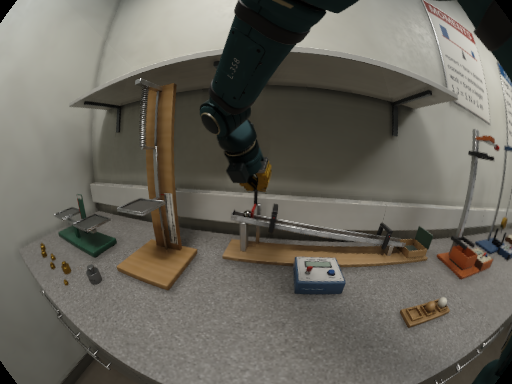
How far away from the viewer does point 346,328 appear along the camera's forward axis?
29.3 cm

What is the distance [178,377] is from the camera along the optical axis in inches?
7.07

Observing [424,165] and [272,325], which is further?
[424,165]

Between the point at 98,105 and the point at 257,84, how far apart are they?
0.84 m

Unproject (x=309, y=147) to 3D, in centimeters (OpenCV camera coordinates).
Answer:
(19.3, -16.0, 63.3)

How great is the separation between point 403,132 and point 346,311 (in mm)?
685

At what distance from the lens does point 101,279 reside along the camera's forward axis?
1.188 feet

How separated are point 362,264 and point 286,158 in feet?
1.49

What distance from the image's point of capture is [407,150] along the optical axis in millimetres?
568

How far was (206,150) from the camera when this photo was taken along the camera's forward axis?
2.260ft

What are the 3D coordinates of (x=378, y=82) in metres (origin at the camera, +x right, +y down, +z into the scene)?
(0.370, -0.331, 0.402)

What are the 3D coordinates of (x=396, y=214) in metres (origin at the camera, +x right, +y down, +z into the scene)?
(0.564, 0.090, 0.589)

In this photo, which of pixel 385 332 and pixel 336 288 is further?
pixel 336 288

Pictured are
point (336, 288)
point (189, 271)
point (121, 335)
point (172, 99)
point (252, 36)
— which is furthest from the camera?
point (189, 271)

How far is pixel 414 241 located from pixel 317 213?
469 millimetres

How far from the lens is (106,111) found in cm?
71.2

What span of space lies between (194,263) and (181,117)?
1.833ft

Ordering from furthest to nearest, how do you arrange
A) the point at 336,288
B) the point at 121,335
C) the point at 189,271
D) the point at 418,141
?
the point at 418,141 → the point at 189,271 → the point at 336,288 → the point at 121,335

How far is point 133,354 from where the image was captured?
19.6cm

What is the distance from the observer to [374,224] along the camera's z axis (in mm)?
612

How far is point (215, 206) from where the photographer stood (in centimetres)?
68.4

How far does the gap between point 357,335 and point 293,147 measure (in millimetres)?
604

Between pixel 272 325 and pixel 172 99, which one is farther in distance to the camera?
pixel 172 99
